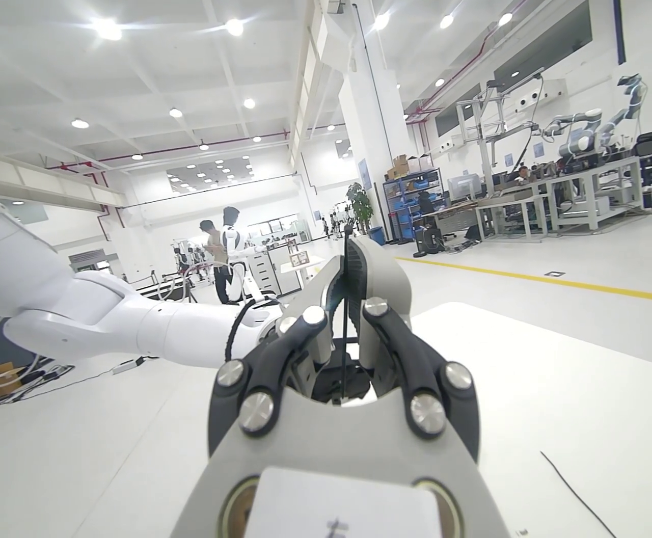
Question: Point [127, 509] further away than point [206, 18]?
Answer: no

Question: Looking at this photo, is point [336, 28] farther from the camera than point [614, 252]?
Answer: yes

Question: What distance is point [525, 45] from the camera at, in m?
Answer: 4.95 metres

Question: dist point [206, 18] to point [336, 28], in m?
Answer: 2.17 metres

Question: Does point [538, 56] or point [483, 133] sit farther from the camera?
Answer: point [538, 56]

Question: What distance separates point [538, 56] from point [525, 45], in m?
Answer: 0.38 metres

